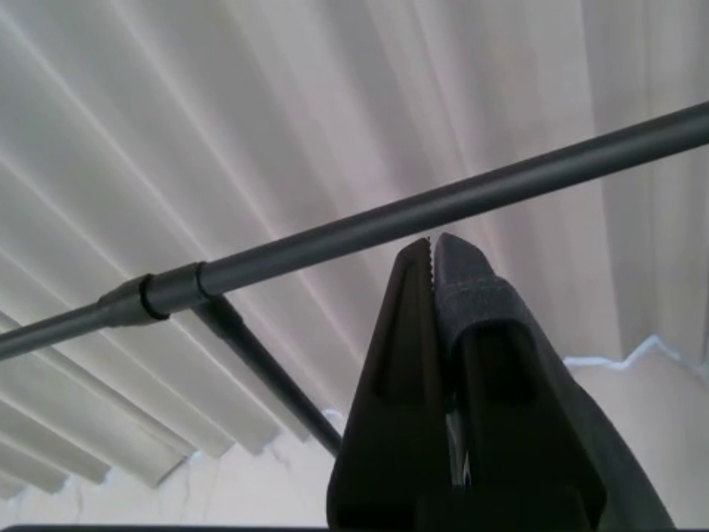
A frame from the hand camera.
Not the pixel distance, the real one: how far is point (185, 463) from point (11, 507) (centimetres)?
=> Roughly 75.5 centimetres in a straight line.
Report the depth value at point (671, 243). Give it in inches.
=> Roughly 40.2 inches from the viewpoint.
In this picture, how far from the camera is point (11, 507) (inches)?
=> It's roughly 73.9 inches from the lens.
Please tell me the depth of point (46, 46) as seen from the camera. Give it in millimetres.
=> 799 millimetres or so.
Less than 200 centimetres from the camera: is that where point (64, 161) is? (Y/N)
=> Y
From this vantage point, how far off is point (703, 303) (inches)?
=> Looks like 41.8 inches.
